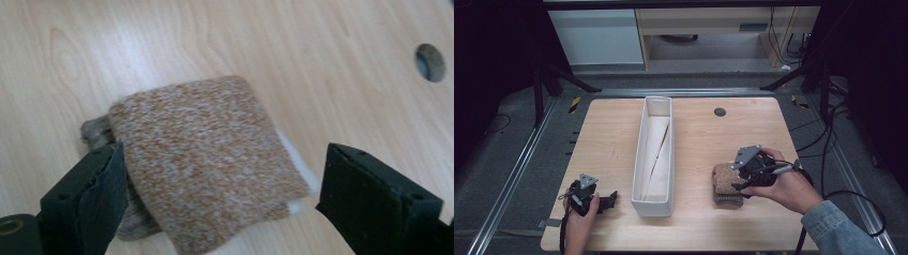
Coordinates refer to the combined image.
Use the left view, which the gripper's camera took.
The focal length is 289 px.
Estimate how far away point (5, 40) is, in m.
0.211
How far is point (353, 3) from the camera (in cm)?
31.7
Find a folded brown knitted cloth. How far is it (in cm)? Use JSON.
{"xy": [204, 162], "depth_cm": 16.0}
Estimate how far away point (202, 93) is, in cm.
17.1
